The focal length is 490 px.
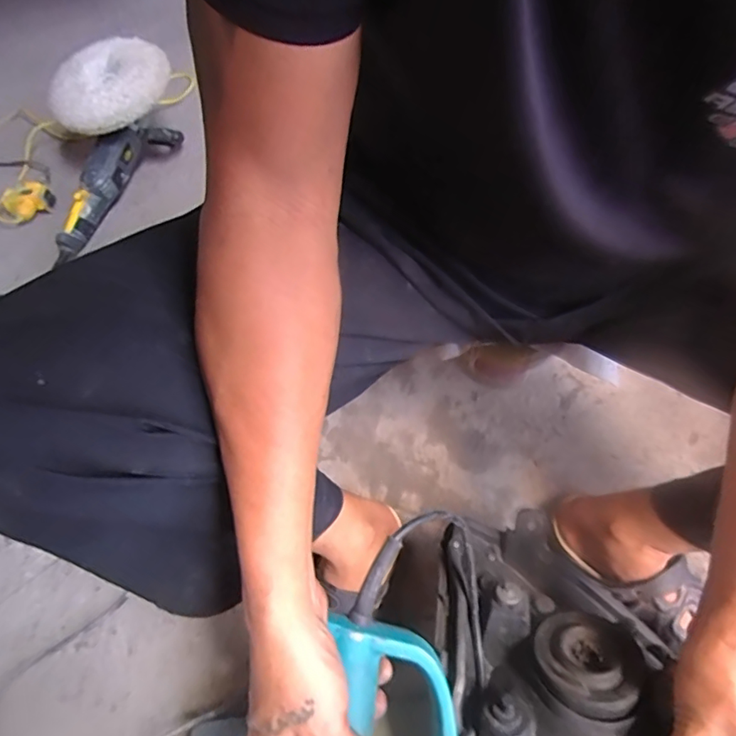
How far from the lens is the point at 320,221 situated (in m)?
0.283

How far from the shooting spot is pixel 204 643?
0.603 metres

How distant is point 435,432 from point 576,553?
239 mm

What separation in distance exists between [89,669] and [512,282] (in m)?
0.647

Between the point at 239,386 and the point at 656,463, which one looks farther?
the point at 656,463

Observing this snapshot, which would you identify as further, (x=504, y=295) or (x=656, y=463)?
(x=656, y=463)

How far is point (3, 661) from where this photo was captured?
23.46 inches

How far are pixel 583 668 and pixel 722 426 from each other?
475 millimetres

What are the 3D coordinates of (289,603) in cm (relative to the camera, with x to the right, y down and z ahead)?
(-4.5, 13.6, 28.6)

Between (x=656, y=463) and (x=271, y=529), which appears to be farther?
(x=656, y=463)

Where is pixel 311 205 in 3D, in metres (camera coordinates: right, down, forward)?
(-0.031, -0.091, 0.273)

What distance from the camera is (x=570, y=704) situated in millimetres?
376

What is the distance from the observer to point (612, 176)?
0.270m

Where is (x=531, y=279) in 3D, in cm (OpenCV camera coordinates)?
(12.7, -6.9, 37.5)

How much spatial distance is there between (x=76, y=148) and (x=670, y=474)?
1318 mm

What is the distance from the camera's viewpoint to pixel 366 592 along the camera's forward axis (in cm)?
34.6

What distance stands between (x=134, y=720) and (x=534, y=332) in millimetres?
613

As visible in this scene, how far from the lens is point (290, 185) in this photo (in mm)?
257

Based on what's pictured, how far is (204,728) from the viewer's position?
52.2 cm

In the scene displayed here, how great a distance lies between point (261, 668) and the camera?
28.5 centimetres

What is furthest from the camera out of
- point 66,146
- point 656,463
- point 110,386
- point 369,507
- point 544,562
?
point 66,146

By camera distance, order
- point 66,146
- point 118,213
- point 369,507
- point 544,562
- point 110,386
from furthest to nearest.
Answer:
point 66,146 → point 118,213 → point 369,507 → point 544,562 → point 110,386

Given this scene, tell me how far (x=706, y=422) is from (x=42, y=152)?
1.389 meters
